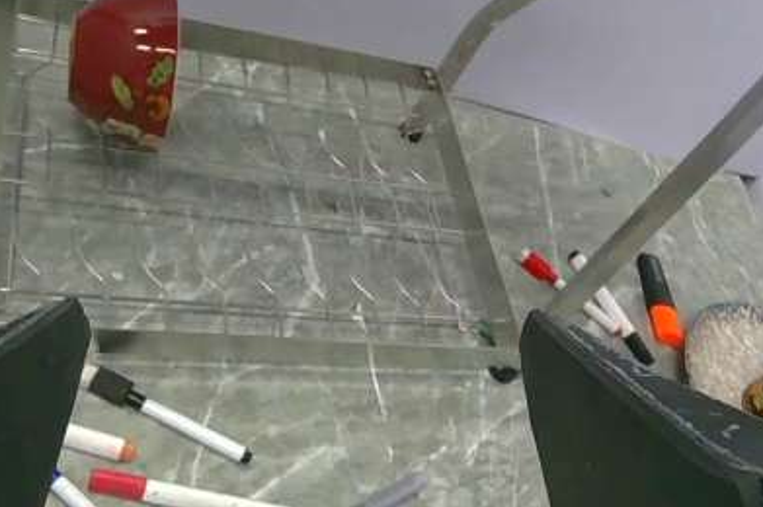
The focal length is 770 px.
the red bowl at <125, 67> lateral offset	Left: 0.128 m
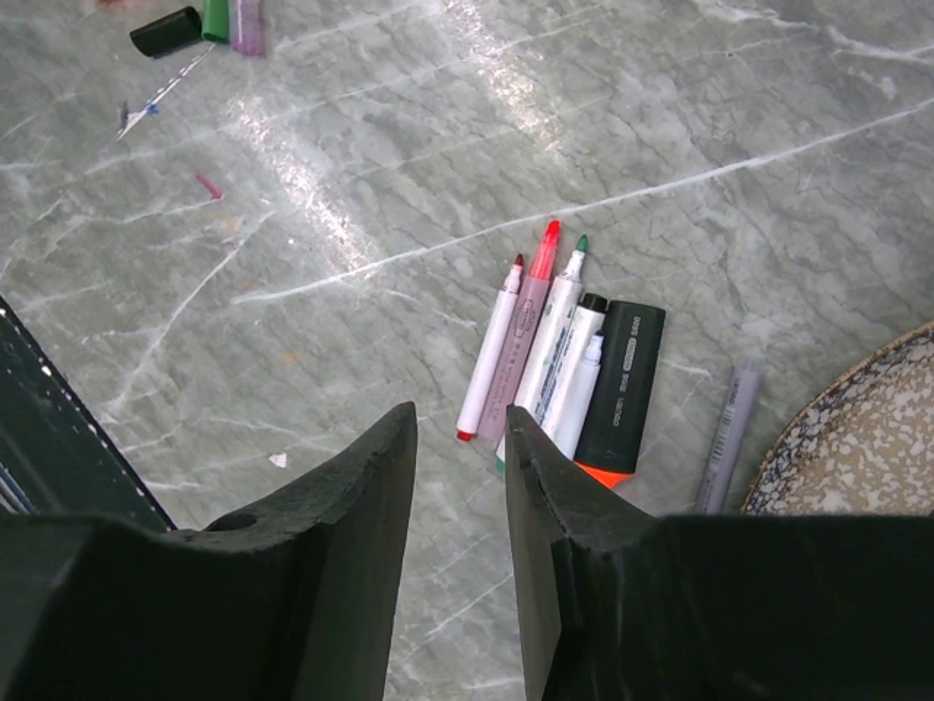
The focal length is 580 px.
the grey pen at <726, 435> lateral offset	Right: 0.112 m
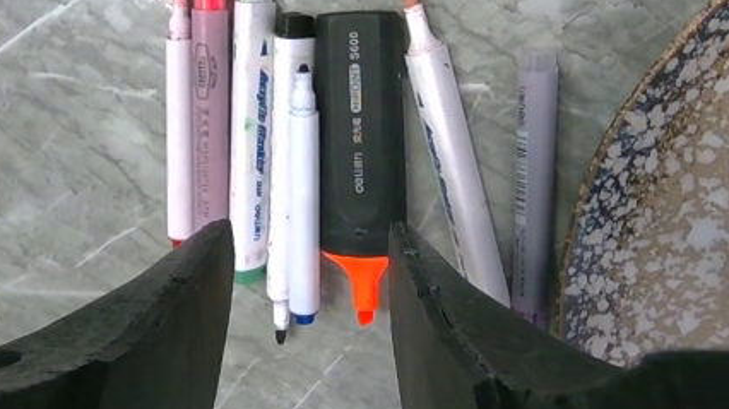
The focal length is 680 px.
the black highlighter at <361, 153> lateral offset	Right: 0.014 m
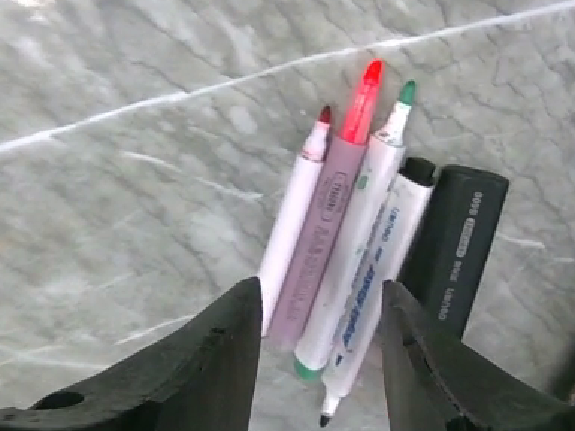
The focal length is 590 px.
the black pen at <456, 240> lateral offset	Right: 0.044 m
